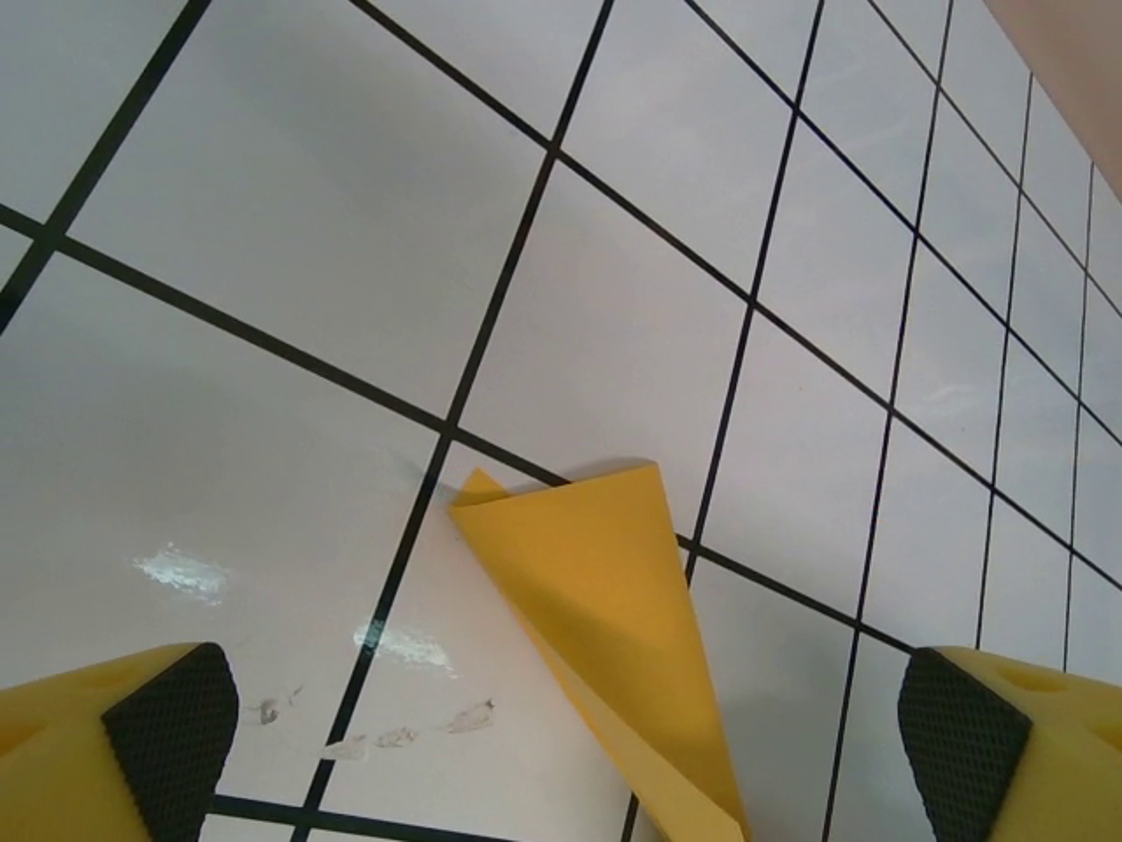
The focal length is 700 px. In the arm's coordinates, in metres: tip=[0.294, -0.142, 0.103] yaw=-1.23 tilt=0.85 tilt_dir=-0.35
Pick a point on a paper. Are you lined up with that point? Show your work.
Paper: pixel (582, 553)
Going straight down, the gripper lands at: (338, 612)
Offset right in the image ≈ 0.074 m
Offset up in the image ≈ 0.014 m
Image right, in the arm's axes = (cos(yaw), sin(yaw)) = (cos(-1.23), sin(-1.23)) = (0.334, -0.942)
Image up, in the arm's axes = (-sin(yaw), cos(yaw)) = (0.942, 0.334)
Move = offset right * image right + offset up * image up = 0.074 * (0.334, -0.942) + 0.014 * (0.942, 0.334) = (0.038, -0.065) m
New position = tip + move = (0.294, -0.142) + (0.038, -0.065) = (0.332, -0.207) m
Distance to move = sqrt(0.038^2 + (-0.065)^2) = 0.075 m
Lined up (within 0.02 m)? 0.075 >= 0.02, so no
